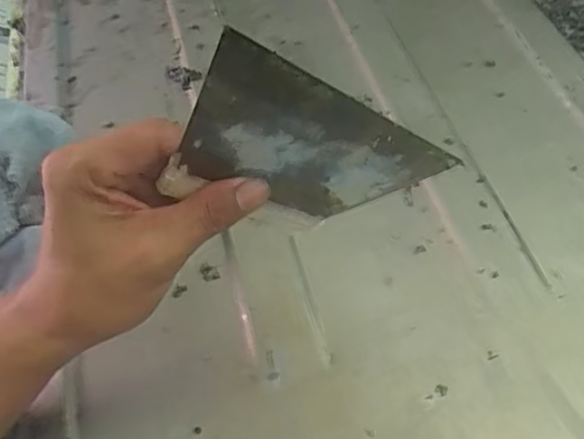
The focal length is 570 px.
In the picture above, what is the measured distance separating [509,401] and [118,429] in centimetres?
23.4

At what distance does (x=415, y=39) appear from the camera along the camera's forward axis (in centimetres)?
51.0

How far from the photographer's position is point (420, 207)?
41.4 centimetres

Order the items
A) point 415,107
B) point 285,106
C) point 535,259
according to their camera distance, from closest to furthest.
point 285,106 < point 535,259 < point 415,107

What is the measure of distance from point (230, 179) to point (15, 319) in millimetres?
123

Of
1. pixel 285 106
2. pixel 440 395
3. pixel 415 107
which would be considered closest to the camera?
pixel 285 106

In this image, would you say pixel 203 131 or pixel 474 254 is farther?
pixel 474 254

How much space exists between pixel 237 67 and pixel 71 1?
0.471m

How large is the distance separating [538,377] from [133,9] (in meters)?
0.508

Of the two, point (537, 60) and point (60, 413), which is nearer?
point (60, 413)

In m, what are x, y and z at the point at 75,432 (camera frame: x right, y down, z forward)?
(-0.129, 0.127, 0.344)

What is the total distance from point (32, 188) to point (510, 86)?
15.63 inches

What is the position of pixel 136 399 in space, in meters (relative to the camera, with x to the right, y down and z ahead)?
(-0.096, 0.111, 0.353)

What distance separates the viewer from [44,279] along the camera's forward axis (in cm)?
27.0

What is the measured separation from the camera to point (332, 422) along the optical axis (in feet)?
1.091

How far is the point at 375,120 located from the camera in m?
0.254

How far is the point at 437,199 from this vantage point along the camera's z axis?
1.365 ft

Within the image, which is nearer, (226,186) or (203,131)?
(203,131)

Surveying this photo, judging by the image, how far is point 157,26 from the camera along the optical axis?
1.878 feet

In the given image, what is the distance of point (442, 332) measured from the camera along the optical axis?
35.8 centimetres

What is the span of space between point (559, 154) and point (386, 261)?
6.95 inches

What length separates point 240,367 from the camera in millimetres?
356

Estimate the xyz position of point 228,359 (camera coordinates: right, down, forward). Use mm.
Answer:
(-40, 88, 358)
